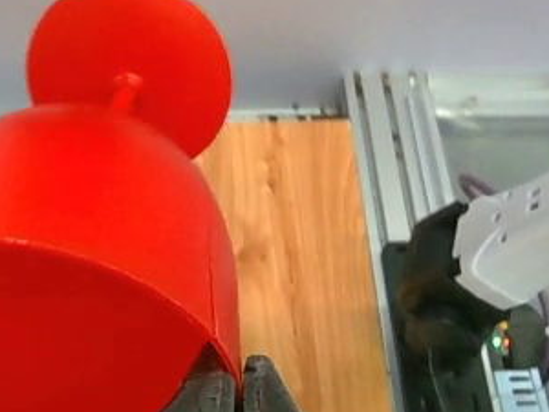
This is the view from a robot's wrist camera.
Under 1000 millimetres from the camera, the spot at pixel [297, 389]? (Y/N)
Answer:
Y
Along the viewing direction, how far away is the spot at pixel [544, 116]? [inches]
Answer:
30.3
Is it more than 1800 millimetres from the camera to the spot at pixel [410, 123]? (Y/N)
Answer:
N
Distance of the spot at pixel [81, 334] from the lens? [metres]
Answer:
0.163
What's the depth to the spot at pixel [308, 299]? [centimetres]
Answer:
62.6
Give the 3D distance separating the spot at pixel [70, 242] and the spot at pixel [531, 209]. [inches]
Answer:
14.8
